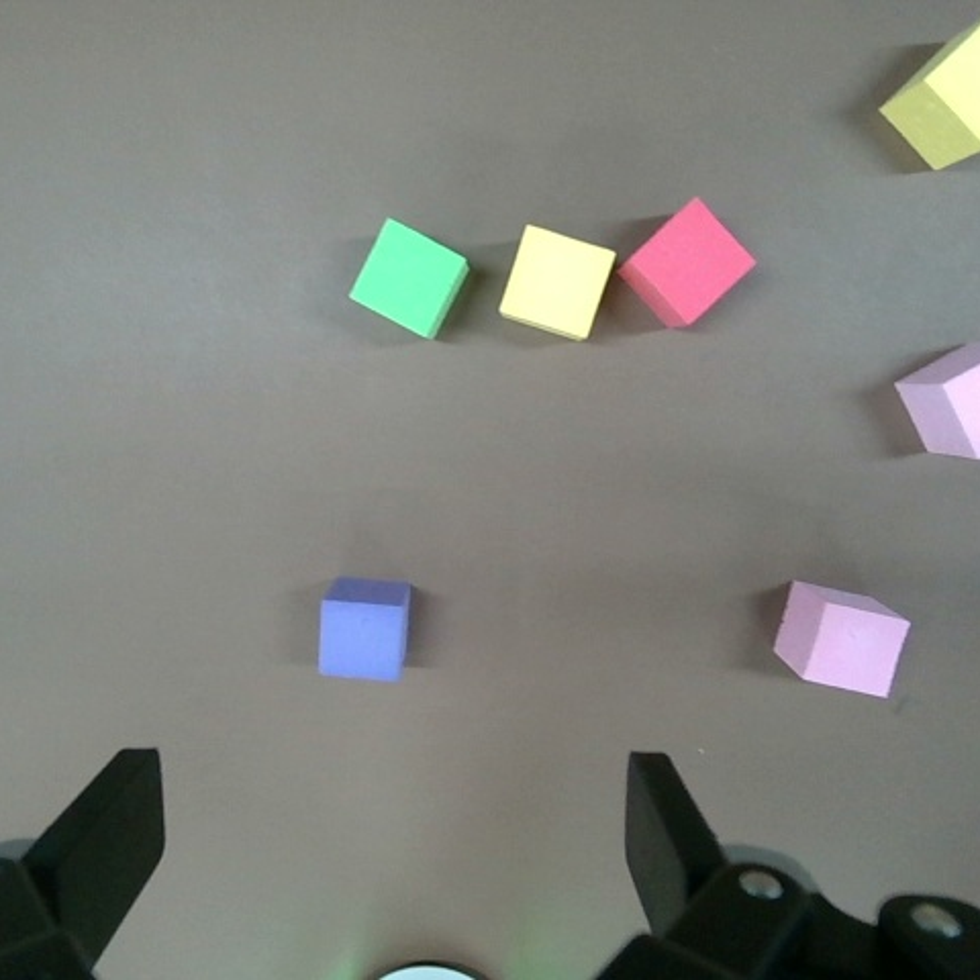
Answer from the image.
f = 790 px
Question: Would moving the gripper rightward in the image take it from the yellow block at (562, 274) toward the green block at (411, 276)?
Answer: No

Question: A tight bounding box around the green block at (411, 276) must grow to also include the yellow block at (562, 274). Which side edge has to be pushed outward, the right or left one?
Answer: Right

